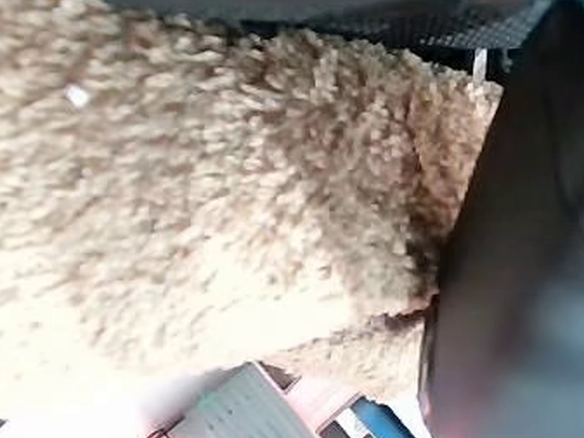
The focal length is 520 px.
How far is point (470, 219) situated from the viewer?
0.069 metres

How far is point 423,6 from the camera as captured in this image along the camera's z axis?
63 mm

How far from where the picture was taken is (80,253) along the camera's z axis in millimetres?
81

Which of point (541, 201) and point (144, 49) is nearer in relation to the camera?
point (541, 201)

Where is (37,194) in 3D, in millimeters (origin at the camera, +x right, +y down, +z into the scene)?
(-36, -4, 83)

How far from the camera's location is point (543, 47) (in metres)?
0.056

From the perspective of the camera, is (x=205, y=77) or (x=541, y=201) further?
(x=205, y=77)

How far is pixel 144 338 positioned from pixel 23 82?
0.041 m

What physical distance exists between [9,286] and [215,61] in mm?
41

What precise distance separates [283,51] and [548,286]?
0.168 ft

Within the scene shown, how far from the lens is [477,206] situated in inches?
2.65

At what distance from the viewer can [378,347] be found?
0.095 metres

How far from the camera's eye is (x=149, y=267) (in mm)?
80

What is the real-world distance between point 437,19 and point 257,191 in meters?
0.036

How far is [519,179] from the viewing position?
0.059 meters

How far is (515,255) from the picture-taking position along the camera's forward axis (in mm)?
61

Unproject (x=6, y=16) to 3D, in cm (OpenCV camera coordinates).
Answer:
(-4.1, -3.0, 8.3)

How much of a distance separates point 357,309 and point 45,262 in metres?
0.045

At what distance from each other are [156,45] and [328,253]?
1.58 inches

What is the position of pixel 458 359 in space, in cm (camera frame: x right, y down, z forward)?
(2.4, 2.0, 7.3)
